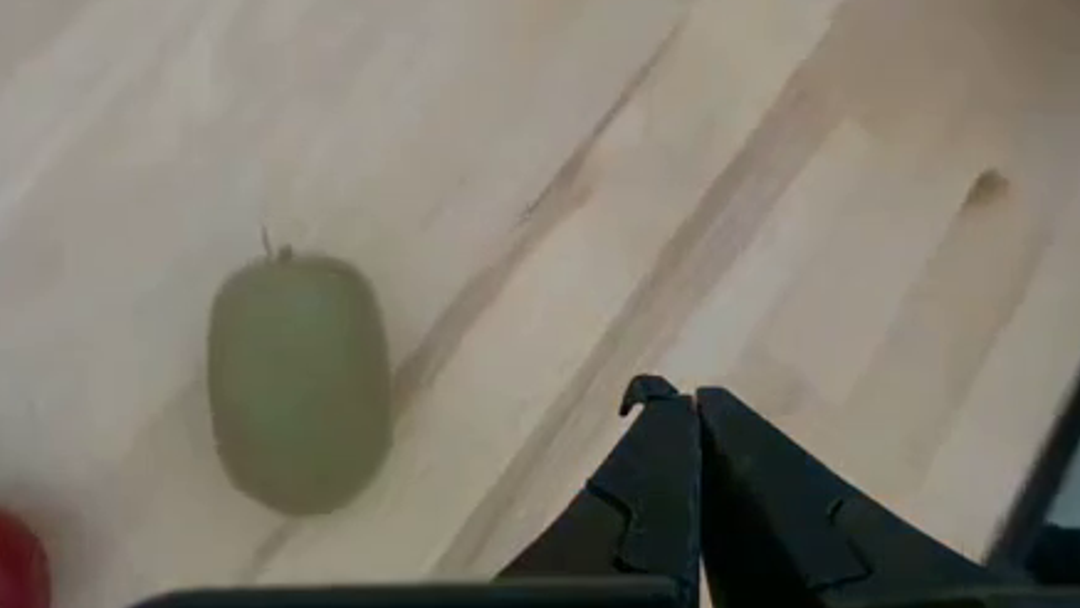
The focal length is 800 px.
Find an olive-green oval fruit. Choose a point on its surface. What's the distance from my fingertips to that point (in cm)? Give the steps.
Where the fingertips would meet: at (688, 415), depth ≈ 11.0 cm
Olive-green oval fruit: at (297, 342), depth ≈ 20.0 cm
Ahead = object depth - fingertip depth = 20.0 - 11.0 = 9.0 cm
Right of the fingertips ≈ -9.0 cm
Down from the fingertips ≈ -0.2 cm
Distance = sqrt(ahead^2 + right^2 + down^2) = sqrt(9.0^2 + (-9.0)^2 + (-0.2)^2) = 12.7 cm
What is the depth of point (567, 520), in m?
0.069
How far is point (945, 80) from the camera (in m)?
0.336
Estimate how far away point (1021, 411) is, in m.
0.332
